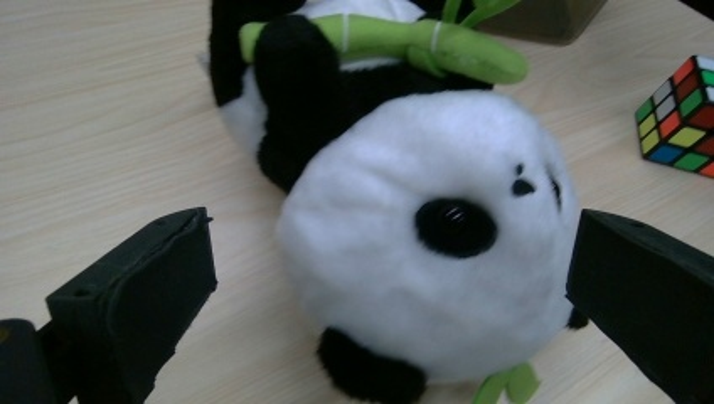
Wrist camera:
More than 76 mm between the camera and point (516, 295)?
yes
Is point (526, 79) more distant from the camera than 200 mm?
yes
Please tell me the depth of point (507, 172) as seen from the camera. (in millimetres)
113
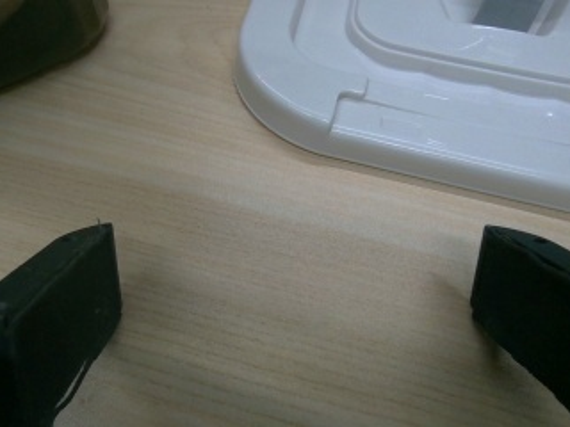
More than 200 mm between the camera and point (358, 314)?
no
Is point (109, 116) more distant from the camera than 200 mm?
no
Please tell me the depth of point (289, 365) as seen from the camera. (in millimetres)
92
